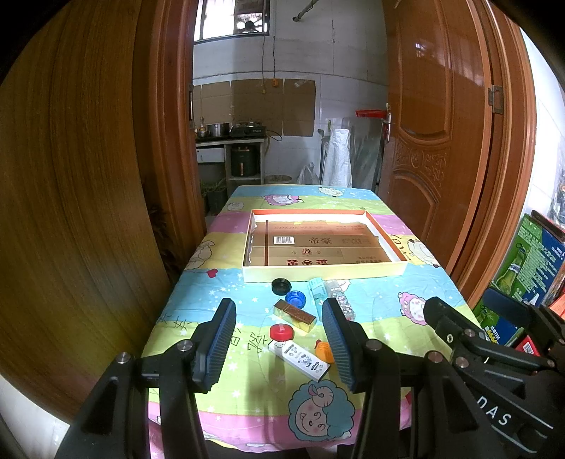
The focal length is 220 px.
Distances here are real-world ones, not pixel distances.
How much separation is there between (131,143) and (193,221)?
0.797 feet

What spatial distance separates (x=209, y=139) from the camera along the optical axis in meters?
1.696

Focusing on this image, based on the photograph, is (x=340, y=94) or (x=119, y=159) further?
(x=340, y=94)

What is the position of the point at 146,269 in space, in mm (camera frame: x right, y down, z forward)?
(-196, 33, 273)

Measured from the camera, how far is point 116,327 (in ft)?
0.632

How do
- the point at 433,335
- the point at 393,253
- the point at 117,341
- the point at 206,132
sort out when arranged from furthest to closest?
the point at 206,132
the point at 393,253
the point at 433,335
the point at 117,341

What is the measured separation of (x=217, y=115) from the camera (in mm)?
1975

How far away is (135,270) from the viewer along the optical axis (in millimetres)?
247

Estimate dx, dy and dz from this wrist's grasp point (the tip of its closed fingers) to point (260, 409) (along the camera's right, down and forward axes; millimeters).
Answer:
(-21, 137, 51)

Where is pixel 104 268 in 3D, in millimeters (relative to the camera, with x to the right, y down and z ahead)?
(-196, 24, 182)

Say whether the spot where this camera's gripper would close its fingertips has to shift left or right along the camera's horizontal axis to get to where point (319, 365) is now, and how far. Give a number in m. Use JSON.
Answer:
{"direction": "right", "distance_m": 0.045}

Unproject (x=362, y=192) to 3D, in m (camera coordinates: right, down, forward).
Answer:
(0.318, -0.209, 0.781)

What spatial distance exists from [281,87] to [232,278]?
89.92 inches

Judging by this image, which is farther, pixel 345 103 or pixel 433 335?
pixel 345 103

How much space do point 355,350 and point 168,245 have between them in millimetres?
359

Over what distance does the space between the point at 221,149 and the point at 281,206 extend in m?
1.396

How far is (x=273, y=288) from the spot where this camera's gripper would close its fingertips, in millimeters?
204

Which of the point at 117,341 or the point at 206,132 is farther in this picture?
the point at 206,132

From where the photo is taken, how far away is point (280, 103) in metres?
1.939

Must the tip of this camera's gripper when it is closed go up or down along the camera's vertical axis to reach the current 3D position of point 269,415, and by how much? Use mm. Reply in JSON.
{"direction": "down", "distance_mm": 141}

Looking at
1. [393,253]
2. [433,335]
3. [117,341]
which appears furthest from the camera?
[393,253]

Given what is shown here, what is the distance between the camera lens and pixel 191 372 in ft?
0.213

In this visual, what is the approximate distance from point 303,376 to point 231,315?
168mm

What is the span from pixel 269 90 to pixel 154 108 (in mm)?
2147

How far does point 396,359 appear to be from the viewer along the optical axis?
63 millimetres

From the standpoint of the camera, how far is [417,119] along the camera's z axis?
2.435ft

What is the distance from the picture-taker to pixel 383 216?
1.974 feet
